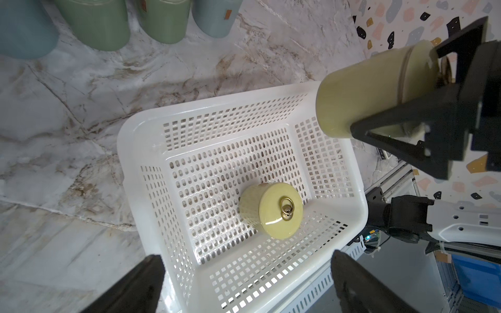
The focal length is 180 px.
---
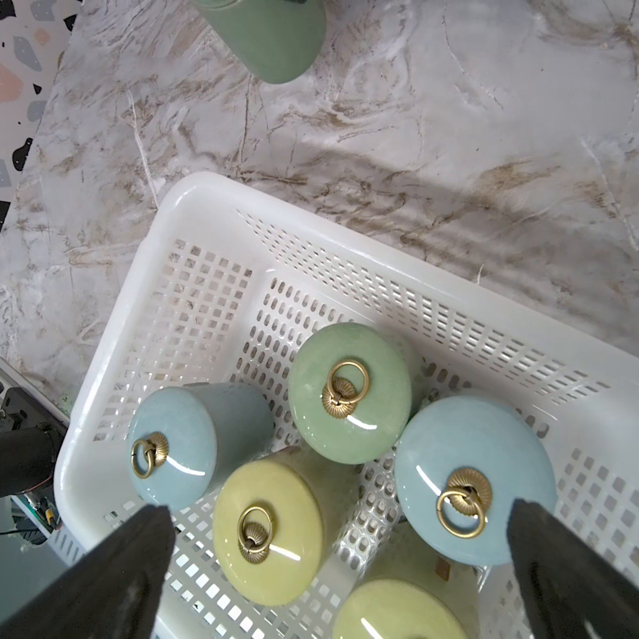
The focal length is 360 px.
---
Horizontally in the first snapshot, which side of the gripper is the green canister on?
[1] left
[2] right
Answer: 1
